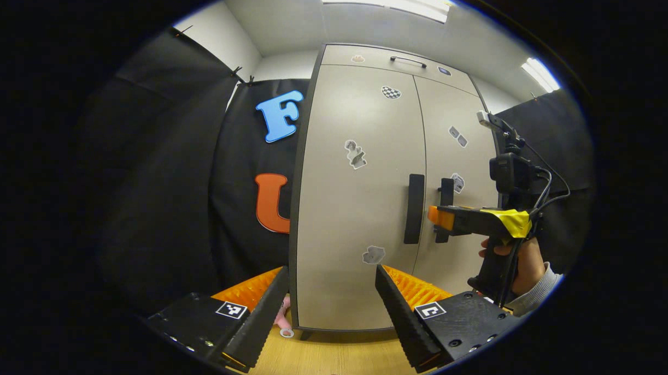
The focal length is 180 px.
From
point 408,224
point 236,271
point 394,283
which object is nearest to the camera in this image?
point 394,283

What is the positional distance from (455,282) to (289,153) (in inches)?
21.53

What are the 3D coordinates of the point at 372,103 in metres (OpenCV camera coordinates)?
(0.046, -0.117, 0.187)

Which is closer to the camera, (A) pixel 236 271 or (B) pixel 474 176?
(B) pixel 474 176

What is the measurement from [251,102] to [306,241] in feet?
2.036

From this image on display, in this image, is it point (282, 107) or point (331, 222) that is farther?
point (282, 107)

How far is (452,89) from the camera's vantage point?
18.8 centimetres

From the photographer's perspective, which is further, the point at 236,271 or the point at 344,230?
the point at 236,271

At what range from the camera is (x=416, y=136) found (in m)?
0.181

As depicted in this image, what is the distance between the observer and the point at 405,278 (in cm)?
10.7

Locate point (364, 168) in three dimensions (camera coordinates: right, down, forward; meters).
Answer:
(0.032, -0.023, 0.179)

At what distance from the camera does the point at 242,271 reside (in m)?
0.482

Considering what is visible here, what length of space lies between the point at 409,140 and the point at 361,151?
0.060 metres

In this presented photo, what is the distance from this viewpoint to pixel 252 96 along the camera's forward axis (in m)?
0.531

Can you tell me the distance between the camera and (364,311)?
168mm

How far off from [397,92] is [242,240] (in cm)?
58.6

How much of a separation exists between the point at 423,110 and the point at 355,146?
112 millimetres

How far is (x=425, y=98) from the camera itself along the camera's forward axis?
186mm

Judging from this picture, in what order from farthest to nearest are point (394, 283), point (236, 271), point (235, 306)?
point (236, 271), point (394, 283), point (235, 306)

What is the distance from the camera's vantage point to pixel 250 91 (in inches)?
20.93

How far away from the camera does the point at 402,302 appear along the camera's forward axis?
74 millimetres

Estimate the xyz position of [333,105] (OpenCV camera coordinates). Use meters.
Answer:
(-0.002, -0.112, 0.188)

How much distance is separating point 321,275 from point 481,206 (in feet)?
0.748
